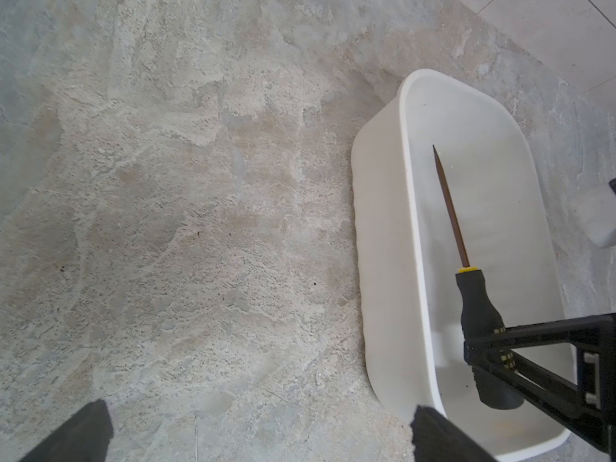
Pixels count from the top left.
how much to nudge the hand left or right for the bin at column 385, row 245
1: right 0.081 meters
2: left 0.081 meters
-> 1
How far ahead of the fingertips, along the approach axis, is the bin at column 385, row 245?
1: 0.494 meters
2: 0.256 meters
3: 0.132 meters
-> 3
